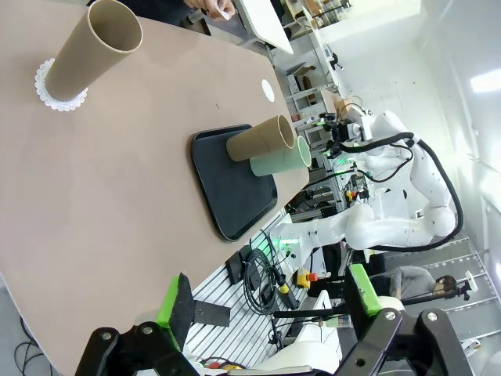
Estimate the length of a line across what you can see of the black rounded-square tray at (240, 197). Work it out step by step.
Actual size ≈ 26.4 cm
Opposite edges: (217, 129), (252, 226)
Size in pixels = √((252 − 217)² + (226 − 129)²) = 103 px
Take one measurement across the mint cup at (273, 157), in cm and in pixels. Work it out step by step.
Actual size ≈ 17.3 cm
Opposite edges: (250, 163), (308, 150)
Size in pixels = √((308 − 250)² + (163 − 150)²) = 59 px
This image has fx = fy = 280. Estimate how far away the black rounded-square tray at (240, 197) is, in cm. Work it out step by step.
Distance = focal length × actual size ÷ size in pixels = 280 × 26.4 ÷ 103 = 71.8 cm
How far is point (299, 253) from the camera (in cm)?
115.9
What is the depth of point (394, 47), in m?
3.917
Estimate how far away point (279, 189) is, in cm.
94.6
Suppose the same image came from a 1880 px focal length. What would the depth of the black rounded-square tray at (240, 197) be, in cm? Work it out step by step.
Distance = focal length × actual size ÷ size in pixels = 1880 × 26.4 ÷ 103 = 481.9 cm
